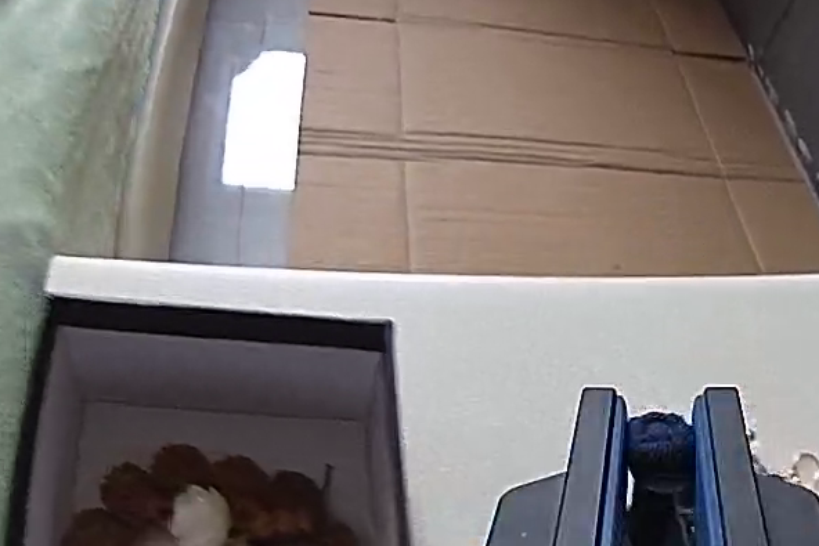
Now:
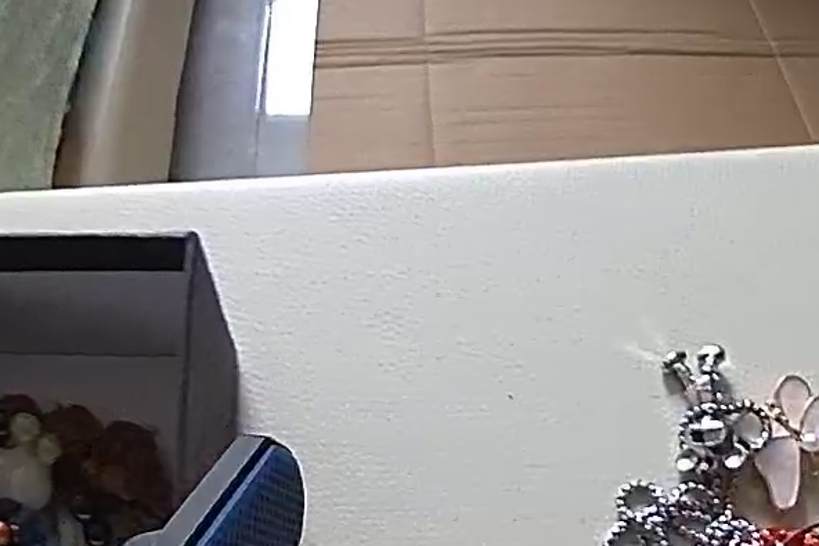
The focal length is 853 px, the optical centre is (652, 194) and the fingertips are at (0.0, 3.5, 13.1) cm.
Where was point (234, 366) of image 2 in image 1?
[397, 434]
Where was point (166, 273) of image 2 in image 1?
[362, 351]
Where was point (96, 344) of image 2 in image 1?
[258, 405]
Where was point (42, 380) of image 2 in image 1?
[196, 433]
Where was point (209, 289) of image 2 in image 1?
[392, 368]
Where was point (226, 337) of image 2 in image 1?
[395, 409]
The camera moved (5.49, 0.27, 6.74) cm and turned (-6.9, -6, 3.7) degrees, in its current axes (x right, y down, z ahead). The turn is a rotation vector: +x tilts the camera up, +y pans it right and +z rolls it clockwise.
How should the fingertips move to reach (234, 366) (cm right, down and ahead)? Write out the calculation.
In image 1: (397, 434)
Lens distortion: too large to triangulate
Depth ≈ 20.9 cm
Right of the camera ≈ -11.4 cm
Down from the camera ≈ 4.7 cm
Offset = (right, down, depth) − fingertips = (-11.4, 4.7, 20.9) − (0.0, 3.5, 13.1) = (-11.4, 1.2, 7.8) cm
Between the fingers? no
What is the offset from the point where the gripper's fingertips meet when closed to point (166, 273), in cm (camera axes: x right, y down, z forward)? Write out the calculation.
In image 1: (362, 351)
Lens distortion: too large to triangulate
Depth ≈ 17.9 cm
Right of the camera ≈ -11.6 cm
Down from the camera ≈ 1.9 cm
Offset = (right, down, depth) − fingertips = (-11.6, 1.9, 17.9) − (0.0, 3.5, 13.1) = (-11.6, -1.6, 4.8) cm
Between the fingers? no
